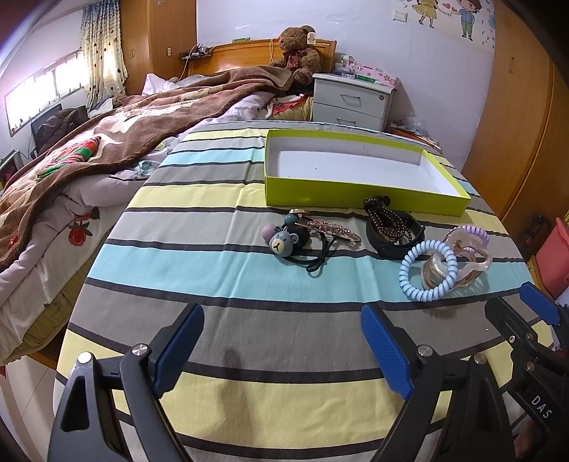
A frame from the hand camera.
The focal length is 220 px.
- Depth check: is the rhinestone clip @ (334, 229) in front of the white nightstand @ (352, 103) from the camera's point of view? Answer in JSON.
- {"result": true}
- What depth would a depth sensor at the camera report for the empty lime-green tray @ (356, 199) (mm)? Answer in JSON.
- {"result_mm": 212}
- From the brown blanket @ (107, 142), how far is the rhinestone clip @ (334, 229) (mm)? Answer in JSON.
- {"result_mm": 820}
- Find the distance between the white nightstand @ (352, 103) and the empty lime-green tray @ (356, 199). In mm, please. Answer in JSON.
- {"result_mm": 963}
